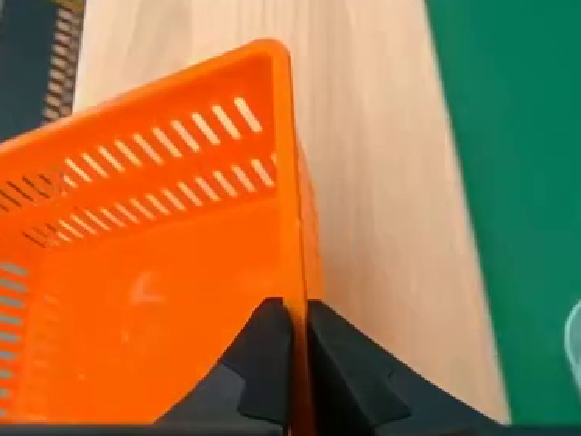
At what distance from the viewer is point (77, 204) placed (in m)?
0.19

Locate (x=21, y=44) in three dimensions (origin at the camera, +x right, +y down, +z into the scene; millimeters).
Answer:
(-1157, -745, 2097)

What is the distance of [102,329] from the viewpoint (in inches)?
7.51

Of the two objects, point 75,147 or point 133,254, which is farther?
point 133,254

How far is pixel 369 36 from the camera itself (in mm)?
213

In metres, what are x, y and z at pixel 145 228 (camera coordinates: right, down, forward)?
(-0.059, 0.004, 0.199)

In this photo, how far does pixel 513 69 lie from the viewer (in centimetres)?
35.0

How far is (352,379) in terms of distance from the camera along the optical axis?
70 mm

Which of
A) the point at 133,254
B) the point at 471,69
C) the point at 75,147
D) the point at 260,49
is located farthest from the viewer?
the point at 471,69

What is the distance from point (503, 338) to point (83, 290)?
9.07 inches

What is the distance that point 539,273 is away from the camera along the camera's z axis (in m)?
0.30

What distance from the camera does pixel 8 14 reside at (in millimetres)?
2236

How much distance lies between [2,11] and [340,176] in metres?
2.66

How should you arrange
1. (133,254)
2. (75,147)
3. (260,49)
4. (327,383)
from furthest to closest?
(133,254) > (75,147) > (260,49) > (327,383)

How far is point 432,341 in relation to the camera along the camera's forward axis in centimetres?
16.2

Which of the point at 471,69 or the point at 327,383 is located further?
the point at 471,69

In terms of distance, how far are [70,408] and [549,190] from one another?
28.6 cm

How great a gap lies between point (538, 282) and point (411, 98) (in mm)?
162

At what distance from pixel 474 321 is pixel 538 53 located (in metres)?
0.26

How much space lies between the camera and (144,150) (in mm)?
169

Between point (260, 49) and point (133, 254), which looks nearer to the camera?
point (260, 49)

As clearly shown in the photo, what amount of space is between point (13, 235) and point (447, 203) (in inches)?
6.74

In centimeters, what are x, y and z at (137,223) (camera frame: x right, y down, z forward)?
(-6.1, 0.2, 19.8)
